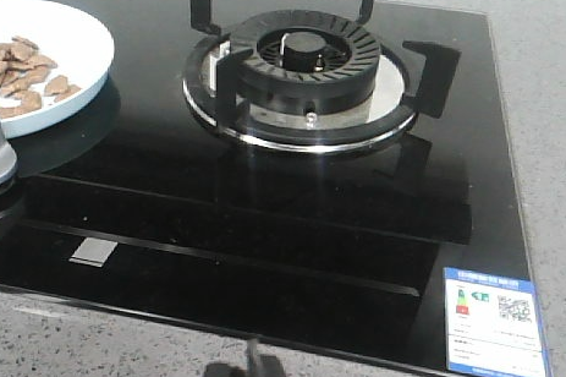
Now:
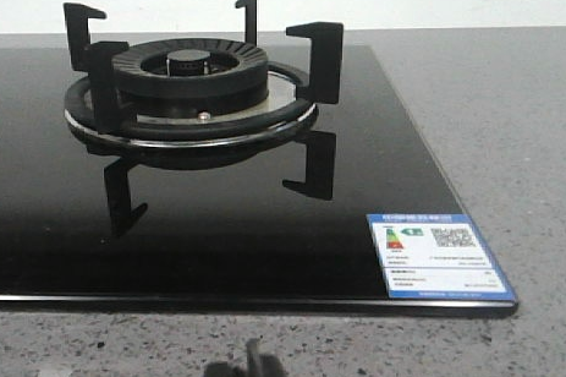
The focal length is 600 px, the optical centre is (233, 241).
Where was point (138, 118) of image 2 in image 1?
[251, 109]
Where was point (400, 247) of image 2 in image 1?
[466, 313]
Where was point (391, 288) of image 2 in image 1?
[451, 359]
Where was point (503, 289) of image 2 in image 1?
[543, 376]
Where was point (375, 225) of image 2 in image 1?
[450, 283]
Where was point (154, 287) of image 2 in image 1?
[258, 320]
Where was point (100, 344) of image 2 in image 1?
hidden
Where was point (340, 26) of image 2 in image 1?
[457, 51]
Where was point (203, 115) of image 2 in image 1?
[310, 116]
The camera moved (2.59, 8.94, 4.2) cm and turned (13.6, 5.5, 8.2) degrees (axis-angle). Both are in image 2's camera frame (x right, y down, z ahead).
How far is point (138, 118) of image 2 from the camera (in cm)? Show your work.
Same point in image 1: (251, 109)
Lens distortion: small
With the camera's turn undone = (251, 109) rotated by (-13.6, -5.5, -8.2) degrees = (185, 256)
Disparity in y = 256 - 118 = 138 px
Pixels from centre = 256 - 241 = 15 px
Depth = (focal length · move down - pixels from centre · move ahead) / disparity = (600 · 8.94 - 15 · 4.2) / 138 = (5364 - 63) / 138 = 5301 / 138 = 38.4 cm
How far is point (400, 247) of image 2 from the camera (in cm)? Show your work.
Same point in image 1: (466, 313)
Lens distortion: small
With the camera's turn undone = (466, 313) rotated by (-13.6, -5.5, -8.2) degrees = (430, 428)
Disparity in y = 428 - 247 = 181 px
Pixels from centre = 428 - 241 = 187 px
Depth = (focal length · move down - pixels from centre · move ahead) / disparity = (600 · 8.94 - 187 · 4.2) / 181 = (5364 - 785.4) / 181 = 4578.6 / 181 = 25.3 cm
